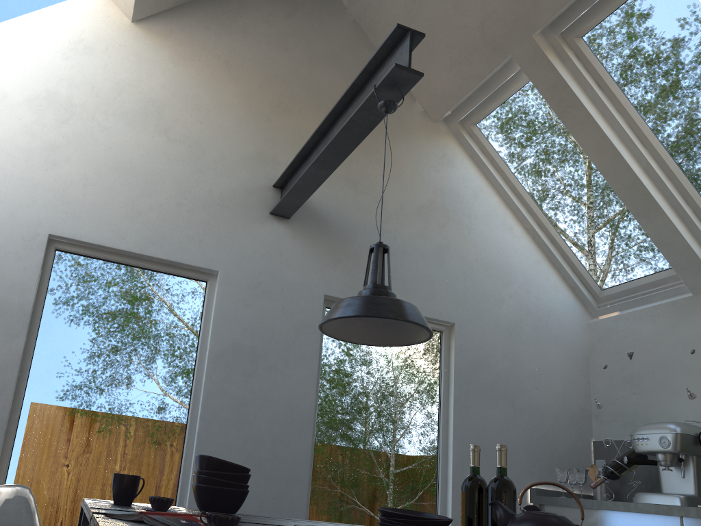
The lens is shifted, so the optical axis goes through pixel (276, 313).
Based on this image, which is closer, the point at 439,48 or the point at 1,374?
the point at 1,374

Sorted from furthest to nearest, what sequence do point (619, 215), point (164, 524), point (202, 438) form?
1. point (619, 215)
2. point (202, 438)
3. point (164, 524)

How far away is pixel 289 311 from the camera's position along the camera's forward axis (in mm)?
3716

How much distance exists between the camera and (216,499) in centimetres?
216

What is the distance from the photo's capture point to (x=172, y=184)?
12.0ft

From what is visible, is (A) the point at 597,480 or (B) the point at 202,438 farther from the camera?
(A) the point at 597,480

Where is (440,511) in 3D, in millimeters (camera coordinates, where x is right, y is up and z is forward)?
(1030, -1254, 3810)

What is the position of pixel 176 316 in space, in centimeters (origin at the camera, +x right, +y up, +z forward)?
(-59, -2, 356)

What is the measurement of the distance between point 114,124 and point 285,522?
8.32 feet

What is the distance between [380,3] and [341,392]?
2720mm

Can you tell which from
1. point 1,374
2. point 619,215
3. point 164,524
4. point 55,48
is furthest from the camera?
point 619,215

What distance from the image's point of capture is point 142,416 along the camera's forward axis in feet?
11.0

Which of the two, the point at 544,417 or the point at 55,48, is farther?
the point at 544,417

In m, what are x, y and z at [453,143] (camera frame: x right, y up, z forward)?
(1.34, 1.28, 4.48)

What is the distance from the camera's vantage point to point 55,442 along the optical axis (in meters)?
3.19

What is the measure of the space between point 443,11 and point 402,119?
29.5 inches

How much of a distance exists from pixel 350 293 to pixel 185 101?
161 centimetres

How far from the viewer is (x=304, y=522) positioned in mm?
2495

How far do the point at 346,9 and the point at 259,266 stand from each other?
218 cm

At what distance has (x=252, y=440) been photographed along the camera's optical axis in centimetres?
345

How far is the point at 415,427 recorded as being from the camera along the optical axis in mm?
3905

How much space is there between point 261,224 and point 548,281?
2.26 metres

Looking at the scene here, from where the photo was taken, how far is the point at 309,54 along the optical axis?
4226 mm
